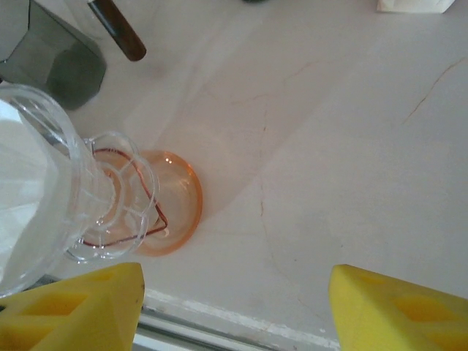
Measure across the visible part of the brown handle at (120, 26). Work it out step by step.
True span ≈ 2.0 cm
Opposite edges: (110, 34), (127, 21)
Span in the image = √((127 − 110)² + (34 − 21)²) = 21 px
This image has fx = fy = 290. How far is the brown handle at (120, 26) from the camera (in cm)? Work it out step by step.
Depth = focal length × true span / span in the image = 290 × 2.0 / 21 = 27.6 cm
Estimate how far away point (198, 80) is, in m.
0.308
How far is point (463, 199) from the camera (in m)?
0.229
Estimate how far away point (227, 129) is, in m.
0.291
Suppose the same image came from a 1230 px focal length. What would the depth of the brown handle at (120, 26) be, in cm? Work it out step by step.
Depth = focal length × true span / span in the image = 1230 × 2.0 / 21 = 117.1 cm
